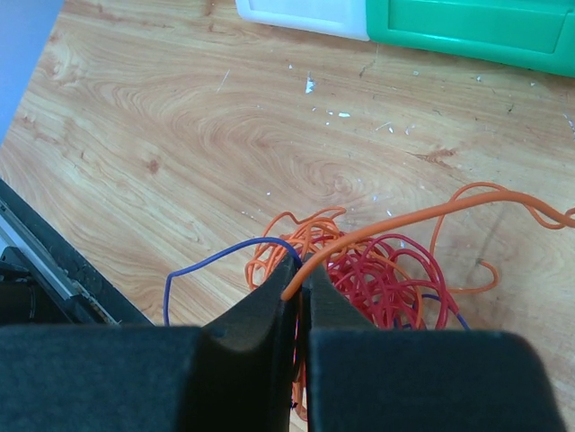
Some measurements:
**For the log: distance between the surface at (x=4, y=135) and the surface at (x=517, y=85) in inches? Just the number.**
27.4

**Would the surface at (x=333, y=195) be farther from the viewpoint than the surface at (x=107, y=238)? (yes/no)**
no

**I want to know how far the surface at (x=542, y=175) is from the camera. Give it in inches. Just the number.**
7.5

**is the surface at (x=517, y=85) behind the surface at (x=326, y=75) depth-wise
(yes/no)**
no

